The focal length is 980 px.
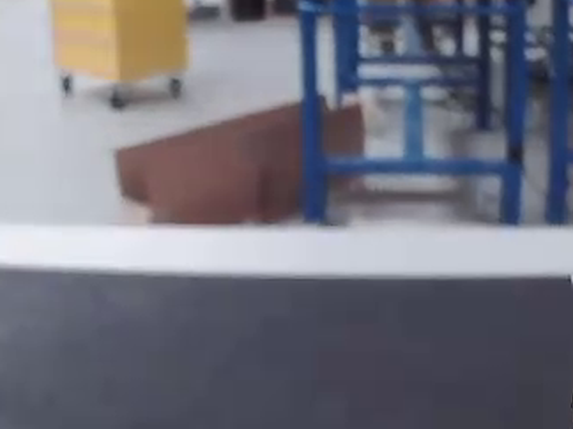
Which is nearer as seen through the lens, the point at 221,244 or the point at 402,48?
the point at 221,244

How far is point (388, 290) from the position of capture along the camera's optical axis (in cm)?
99.4

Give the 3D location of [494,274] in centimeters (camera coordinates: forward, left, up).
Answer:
(102.7, -22.4, -6.5)

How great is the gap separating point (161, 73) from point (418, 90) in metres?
1.594

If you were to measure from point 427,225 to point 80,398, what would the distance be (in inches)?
101.02

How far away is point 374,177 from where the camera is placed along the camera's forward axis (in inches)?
148.22

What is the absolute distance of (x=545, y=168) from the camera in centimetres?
374.6

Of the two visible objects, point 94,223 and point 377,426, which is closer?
point 377,426

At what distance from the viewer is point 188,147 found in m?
3.164

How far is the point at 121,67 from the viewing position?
492.9 cm

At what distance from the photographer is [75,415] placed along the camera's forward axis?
0.766 meters

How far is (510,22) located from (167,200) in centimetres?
128.2

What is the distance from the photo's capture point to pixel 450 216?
3346 mm

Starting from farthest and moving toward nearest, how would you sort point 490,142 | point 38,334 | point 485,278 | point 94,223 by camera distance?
point 490,142, point 94,223, point 485,278, point 38,334

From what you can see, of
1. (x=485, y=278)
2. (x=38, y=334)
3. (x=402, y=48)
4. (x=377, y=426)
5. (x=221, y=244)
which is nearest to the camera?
(x=377, y=426)

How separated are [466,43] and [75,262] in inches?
181.07

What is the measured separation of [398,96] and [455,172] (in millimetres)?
1557

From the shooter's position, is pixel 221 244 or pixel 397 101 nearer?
pixel 221 244

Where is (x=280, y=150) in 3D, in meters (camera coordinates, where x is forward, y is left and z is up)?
(3.426, 0.021, 0.223)

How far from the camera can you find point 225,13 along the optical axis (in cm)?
752.8

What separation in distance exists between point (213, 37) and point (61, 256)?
5.955 meters

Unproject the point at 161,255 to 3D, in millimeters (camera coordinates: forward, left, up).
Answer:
(1109, 142, -47)

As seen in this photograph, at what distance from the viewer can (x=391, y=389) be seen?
2.626 ft
